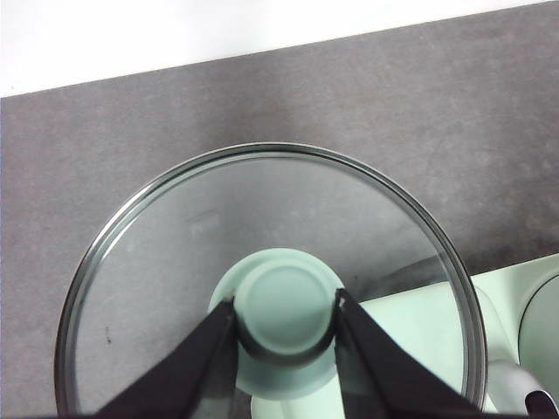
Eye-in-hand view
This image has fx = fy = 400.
Q1. how far is point (x=495, y=33) from point (x=14, y=195) in real life
A: 37.5 centimetres
B: 58.2 centimetres
A1. B

Q2. Give me the depth of point (x=14, y=195).
A: 40.3 centimetres
B: 25.5 centimetres
C: 16.2 centimetres
A2. A

Q3. Looking at this photo, is point (x=29, y=214) or point (x=237, y=190) farther from where the picture was taken?
A: point (x=237, y=190)
B: point (x=29, y=214)
A3. B

Q4. Straight-line distance, point (x=237, y=190) to point (x=546, y=15)?
A: 55.0 centimetres
B: 91.1 centimetres
A4. A

Q5. How far off is point (x=546, y=15) from whoever took this picture?
A: 51.2 centimetres
B: 142.2 centimetres
C: 71.9 centimetres
D: 101.1 centimetres
A5. A

Q6. How long would a straight line from point (x=29, y=214) to point (x=224, y=49) be?
A: 27.2 centimetres
B: 14.4 centimetres
A6. A

